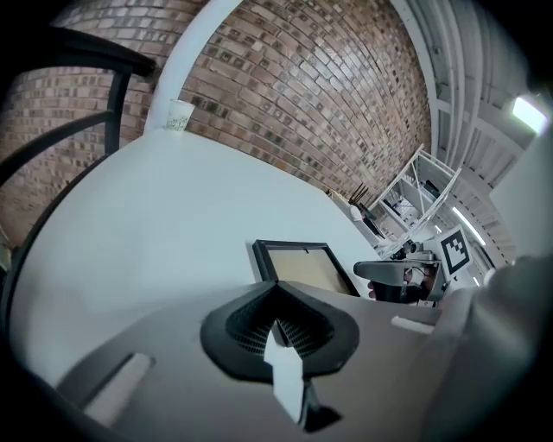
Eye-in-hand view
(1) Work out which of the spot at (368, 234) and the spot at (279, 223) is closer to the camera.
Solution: spot at (279, 223)
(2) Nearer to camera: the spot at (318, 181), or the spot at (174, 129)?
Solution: spot at (174, 129)
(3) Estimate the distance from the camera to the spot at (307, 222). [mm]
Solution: 301
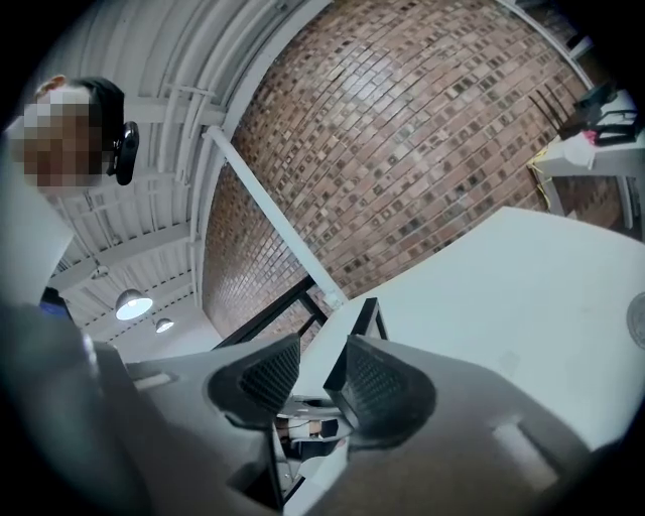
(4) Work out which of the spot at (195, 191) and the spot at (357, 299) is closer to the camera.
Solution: spot at (357, 299)
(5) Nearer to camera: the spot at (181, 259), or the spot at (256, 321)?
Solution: spot at (256, 321)
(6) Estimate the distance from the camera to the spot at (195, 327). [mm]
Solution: 3271
